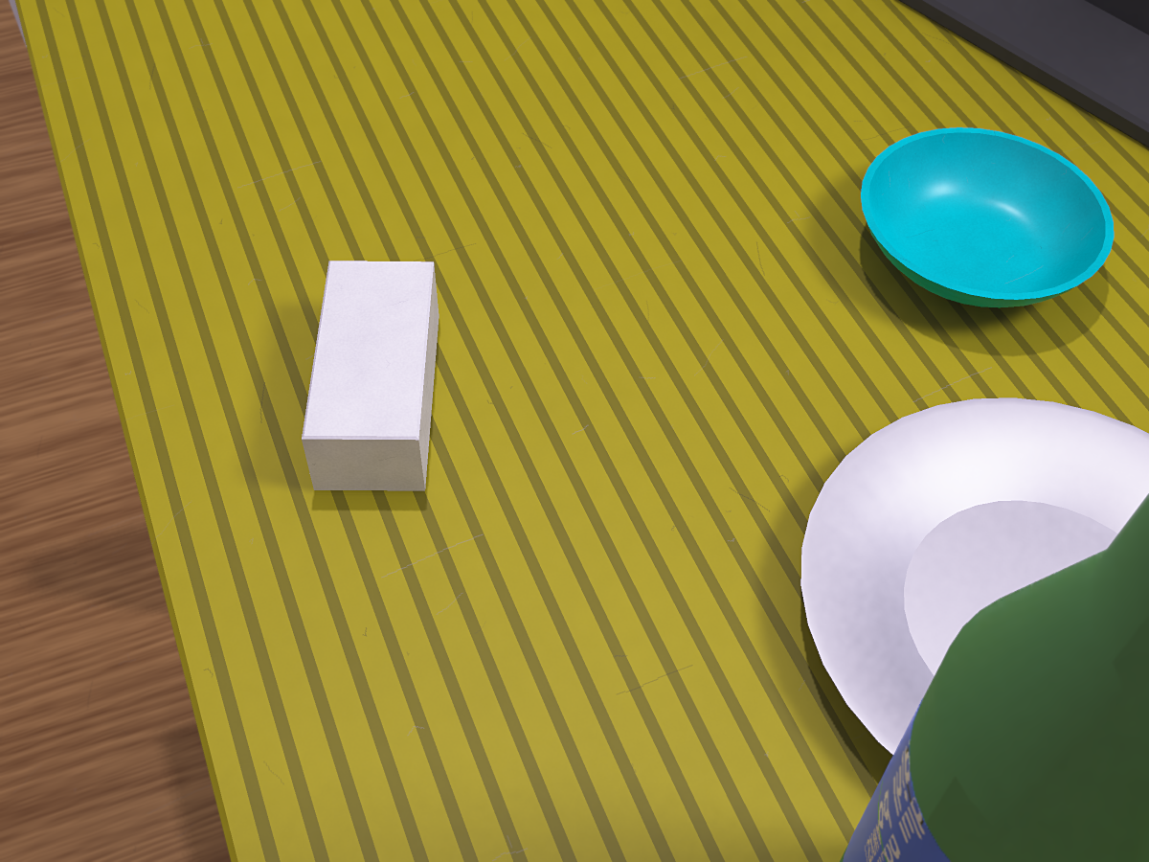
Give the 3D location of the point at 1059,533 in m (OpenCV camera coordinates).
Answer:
(0.157, 0.033, 0.420)

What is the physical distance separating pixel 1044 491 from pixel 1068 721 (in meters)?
0.24

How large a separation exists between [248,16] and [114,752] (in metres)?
0.82

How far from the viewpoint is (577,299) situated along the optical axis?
48.6 cm

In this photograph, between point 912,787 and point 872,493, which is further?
point 872,493

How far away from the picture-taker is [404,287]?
0.45 m

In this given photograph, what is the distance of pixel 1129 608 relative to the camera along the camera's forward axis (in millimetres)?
191

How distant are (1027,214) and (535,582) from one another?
251 mm

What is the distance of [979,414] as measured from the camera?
0.44 meters

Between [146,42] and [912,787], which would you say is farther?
[146,42]

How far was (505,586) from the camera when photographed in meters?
0.41

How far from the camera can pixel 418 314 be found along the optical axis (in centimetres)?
44.0

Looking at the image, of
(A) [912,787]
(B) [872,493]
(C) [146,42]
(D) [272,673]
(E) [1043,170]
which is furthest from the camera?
(C) [146,42]

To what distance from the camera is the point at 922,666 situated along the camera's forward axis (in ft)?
1.28

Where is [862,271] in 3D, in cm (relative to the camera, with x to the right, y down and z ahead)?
(11.0, -6.1, 49.7)

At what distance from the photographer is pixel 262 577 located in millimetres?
410

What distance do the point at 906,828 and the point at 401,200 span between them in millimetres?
338
